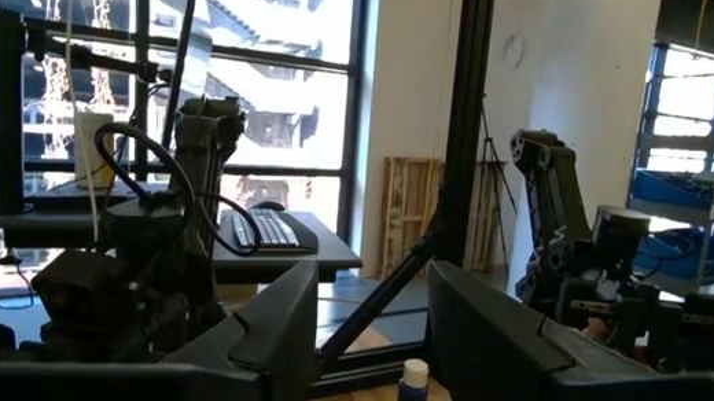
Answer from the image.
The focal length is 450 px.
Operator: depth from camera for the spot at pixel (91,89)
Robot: It's about 2.771 m away.
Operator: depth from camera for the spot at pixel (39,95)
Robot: It's about 2.673 m away.
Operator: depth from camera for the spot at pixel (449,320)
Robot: It's about 0.091 m away.
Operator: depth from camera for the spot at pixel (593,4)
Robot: It's about 3.057 m away.
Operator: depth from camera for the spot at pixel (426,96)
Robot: It's about 3.516 m away.
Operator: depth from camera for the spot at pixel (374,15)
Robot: It's about 3.339 m away.
